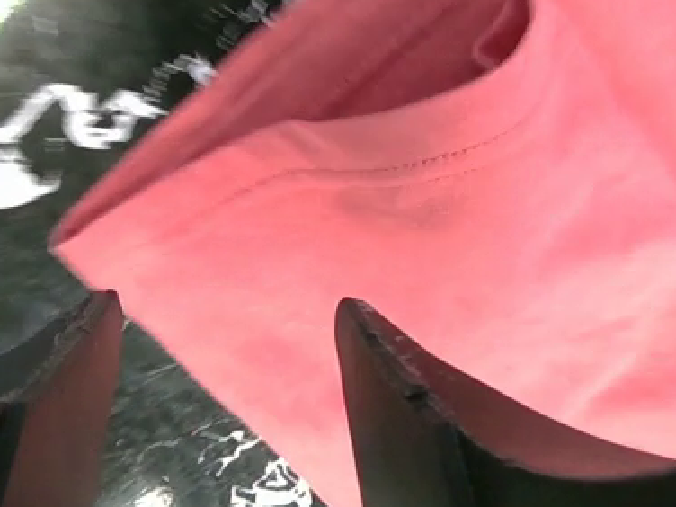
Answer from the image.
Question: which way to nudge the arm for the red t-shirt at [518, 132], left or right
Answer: Right.

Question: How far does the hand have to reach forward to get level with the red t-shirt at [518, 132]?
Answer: 2.0 in.

